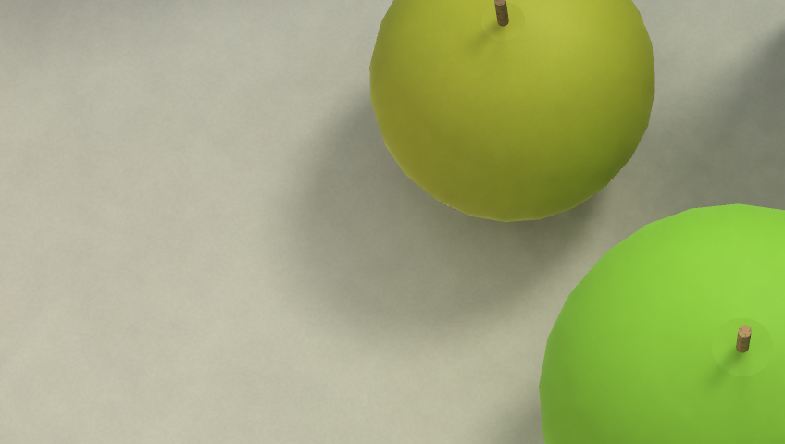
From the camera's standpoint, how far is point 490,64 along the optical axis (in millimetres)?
439

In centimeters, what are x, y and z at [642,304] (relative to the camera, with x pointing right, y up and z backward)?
(5.0, -1.7, -40.3)

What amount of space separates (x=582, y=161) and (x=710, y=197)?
52 mm

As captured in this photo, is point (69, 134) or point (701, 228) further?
point (69, 134)

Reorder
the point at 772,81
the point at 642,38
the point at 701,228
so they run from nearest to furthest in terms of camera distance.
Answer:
the point at 701,228 < the point at 642,38 < the point at 772,81

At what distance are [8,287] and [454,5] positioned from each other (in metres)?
0.137

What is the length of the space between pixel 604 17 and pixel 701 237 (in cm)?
6.2

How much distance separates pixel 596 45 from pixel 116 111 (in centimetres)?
13.5

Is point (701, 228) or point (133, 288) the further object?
point (133, 288)

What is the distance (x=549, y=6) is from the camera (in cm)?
44.2

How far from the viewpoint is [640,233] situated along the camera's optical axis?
16.71 inches

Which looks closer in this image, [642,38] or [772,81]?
[642,38]

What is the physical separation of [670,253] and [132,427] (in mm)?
146

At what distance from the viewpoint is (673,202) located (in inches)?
19.13

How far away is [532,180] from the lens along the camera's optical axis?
446 millimetres

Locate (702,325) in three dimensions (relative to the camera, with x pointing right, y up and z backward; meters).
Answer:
(0.061, -0.020, -0.396)

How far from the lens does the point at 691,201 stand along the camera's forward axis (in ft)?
1.593

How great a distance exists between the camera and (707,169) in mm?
488

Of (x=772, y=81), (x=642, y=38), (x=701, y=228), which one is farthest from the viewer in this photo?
(x=772, y=81)

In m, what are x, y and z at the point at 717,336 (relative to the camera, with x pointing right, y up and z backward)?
(0.063, -0.022, -0.394)

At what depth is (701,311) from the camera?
1.304 ft

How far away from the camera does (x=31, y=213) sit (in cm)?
50.5

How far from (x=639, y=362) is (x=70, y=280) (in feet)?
0.532
